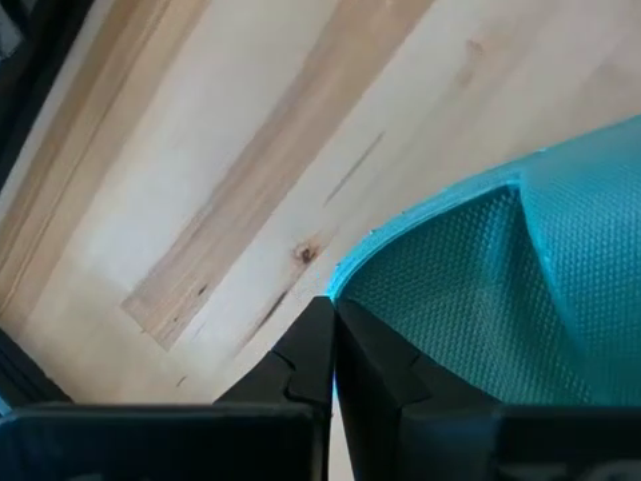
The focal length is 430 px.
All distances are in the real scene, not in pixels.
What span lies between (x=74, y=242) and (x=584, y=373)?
17.5 centimetres

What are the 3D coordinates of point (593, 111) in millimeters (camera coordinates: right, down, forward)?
(70, -33, 114)

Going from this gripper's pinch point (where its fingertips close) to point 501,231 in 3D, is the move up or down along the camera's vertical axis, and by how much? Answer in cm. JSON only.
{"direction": "up", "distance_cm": 2.2}

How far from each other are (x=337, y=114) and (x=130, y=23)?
3.08 inches

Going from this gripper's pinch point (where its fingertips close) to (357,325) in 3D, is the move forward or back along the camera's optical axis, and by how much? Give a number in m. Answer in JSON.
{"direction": "back", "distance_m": 0.023}

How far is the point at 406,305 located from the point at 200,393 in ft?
0.277

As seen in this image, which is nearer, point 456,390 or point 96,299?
point 456,390

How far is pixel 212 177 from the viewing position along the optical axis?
143 millimetres

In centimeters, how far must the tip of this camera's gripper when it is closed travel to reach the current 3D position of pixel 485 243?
4.5

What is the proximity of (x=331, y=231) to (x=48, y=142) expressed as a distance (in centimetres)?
11.3

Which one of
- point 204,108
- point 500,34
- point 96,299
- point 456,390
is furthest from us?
point 96,299

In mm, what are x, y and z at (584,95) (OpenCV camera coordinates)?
(68, -37, 114)

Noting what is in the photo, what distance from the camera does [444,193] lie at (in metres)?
0.124

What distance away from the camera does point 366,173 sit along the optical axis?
0.428 feet

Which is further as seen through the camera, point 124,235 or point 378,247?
point 124,235

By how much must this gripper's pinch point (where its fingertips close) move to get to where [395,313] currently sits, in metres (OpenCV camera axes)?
(0.016, 0.001, 0.014)

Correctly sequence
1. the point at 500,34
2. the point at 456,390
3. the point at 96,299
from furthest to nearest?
the point at 96,299 → the point at 500,34 → the point at 456,390

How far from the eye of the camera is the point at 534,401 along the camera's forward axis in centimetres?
12.4

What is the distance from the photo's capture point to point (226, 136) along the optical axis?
14.0 cm

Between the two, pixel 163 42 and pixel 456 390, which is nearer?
pixel 456 390

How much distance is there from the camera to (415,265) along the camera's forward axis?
0.122 meters

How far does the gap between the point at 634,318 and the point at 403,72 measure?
0.090 m

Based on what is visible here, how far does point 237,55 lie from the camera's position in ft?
0.443

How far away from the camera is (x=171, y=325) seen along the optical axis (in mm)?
155

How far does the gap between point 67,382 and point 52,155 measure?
9.1 centimetres

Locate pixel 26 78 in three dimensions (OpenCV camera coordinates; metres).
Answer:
(-0.102, -0.056, 0.144)

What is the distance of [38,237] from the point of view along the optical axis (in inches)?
6.46
